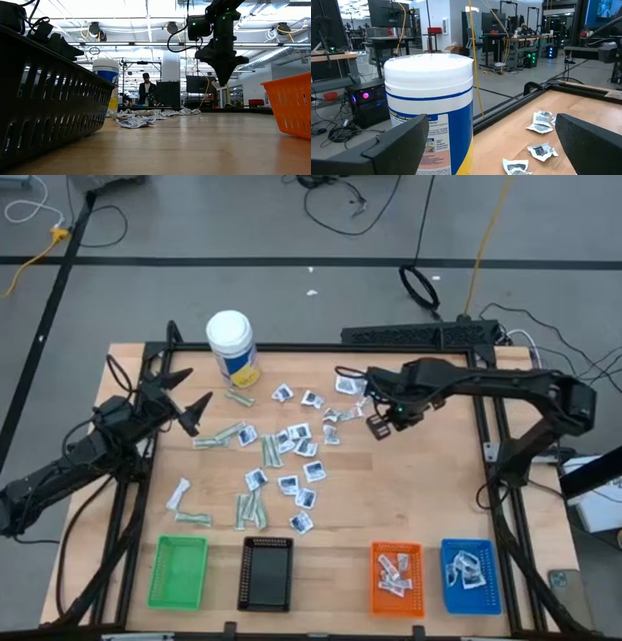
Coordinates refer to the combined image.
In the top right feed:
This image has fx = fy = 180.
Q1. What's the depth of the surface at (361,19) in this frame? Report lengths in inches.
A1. 181.5 inches.

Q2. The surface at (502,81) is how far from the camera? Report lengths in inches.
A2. 145.4 inches.

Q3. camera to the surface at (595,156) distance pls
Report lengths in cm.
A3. 7.3 centimeters.

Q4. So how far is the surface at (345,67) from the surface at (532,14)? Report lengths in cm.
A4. 523.7 centimeters.

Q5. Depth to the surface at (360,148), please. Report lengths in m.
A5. 0.067 meters.

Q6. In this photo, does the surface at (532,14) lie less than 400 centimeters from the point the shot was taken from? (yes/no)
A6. No.

